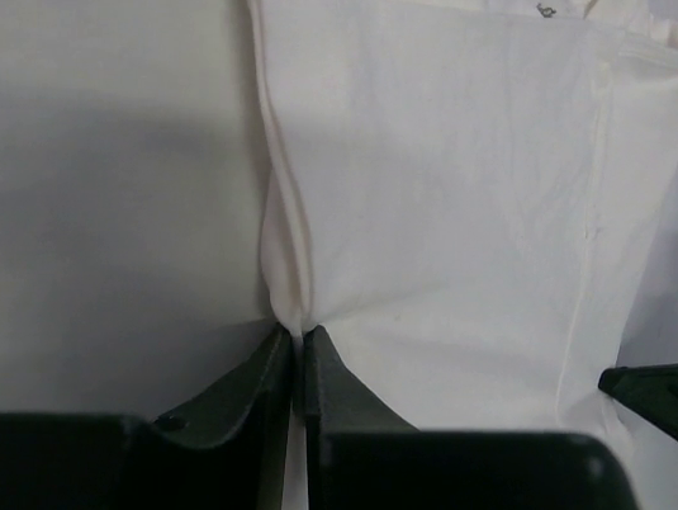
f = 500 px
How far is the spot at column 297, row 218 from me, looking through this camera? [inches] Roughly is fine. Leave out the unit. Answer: 6
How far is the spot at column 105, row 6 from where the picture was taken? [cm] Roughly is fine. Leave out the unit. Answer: 11
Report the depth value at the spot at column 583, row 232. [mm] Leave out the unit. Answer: 264
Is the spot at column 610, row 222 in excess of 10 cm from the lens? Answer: Yep.
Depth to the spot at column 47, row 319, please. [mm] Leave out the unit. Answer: 108
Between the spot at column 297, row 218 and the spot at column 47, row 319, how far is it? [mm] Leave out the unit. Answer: 71
